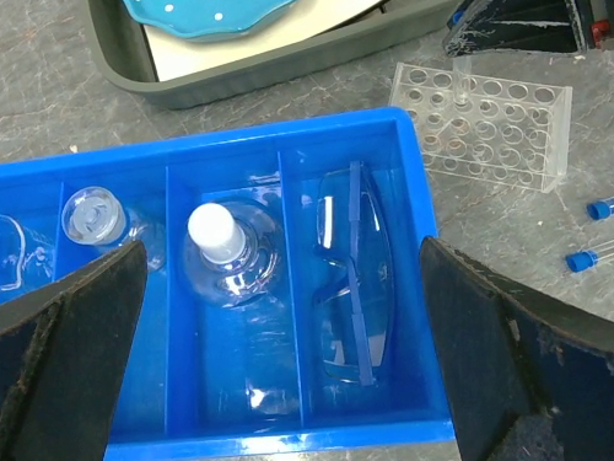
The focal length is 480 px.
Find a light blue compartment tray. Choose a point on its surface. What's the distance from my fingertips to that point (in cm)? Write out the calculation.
Where the fingertips would meet: at (282, 252), depth ~ 14.9 cm
Light blue compartment tray: at (187, 405), depth ~ 31.9 cm
Forward = object depth - fingertip depth = 31.9 - 14.9 = 17.0 cm
Right of the fingertips ~ -6.5 cm
Down from the fingertips ~ 12.3 cm
Straight-line distance = sqrt(forward**2 + right**2 + down**2) = sqrt(17.0**2 + (-6.5)**2 + 12.3**2) = 22.0 cm
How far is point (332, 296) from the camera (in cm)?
35.4
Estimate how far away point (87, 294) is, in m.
0.107
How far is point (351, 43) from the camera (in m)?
0.394
